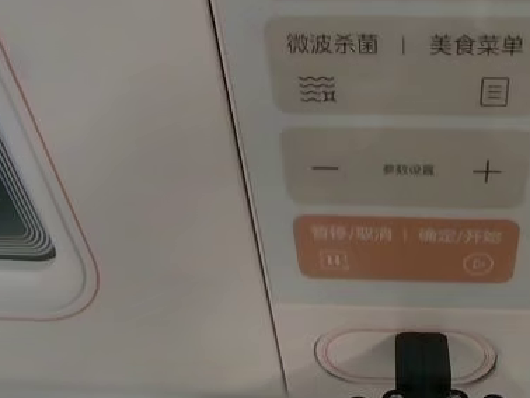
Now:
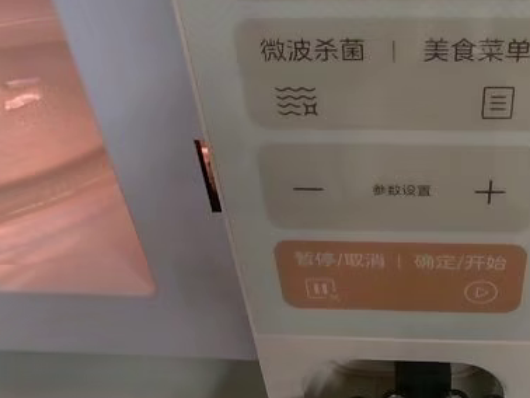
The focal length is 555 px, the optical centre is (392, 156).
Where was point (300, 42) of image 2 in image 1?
[322, 37]
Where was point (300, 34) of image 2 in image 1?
[322, 30]
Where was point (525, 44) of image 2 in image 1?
[518, 40]
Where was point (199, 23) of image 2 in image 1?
[234, 19]
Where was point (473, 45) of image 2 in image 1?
[473, 41]
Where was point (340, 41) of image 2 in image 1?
[356, 36]
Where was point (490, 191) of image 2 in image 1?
[487, 170]
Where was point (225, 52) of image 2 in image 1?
[255, 45]
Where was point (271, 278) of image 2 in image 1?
[288, 250]
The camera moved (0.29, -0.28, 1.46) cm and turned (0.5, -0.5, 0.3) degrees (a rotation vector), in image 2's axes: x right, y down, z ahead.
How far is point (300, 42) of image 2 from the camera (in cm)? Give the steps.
Same point in image 1: (322, 37)
Lens distortion: small
With the camera's turn undone = (322, 37) rotated by (-0.5, 0.5, -0.3) degrees = (326, 43)
Shift in x = 326 − 300 = 26 px
Pixels from centre = 326 − 392 = -66 px
Depth = (focal length × move right − pixels from centre × move ahead) ÷ shift = (555 × 0.29 − (-66) × 1.46) ÷ 26 = (160.95 − (-96.36)) ÷ 26 = 257.31 ÷ 26 = 9.9 cm
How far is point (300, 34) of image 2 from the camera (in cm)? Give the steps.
Same point in image 1: (322, 30)
Lens distortion: small
With the camera's turn undone = (322, 30) rotated by (-0.5, 0.5, -0.3) degrees = (326, 36)
Shift in x = 326 − 300 = 26 px
Pixels from centre = 326 − 392 = -66 px
Depth = (focal length × move right − pixels from centre × move ahead) ÷ shift = (555 × 0.29 − (-66) × 1.46) ÷ 26 = (160.95 − (-96.36)) ÷ 26 = 257.31 ÷ 26 = 9.9 cm
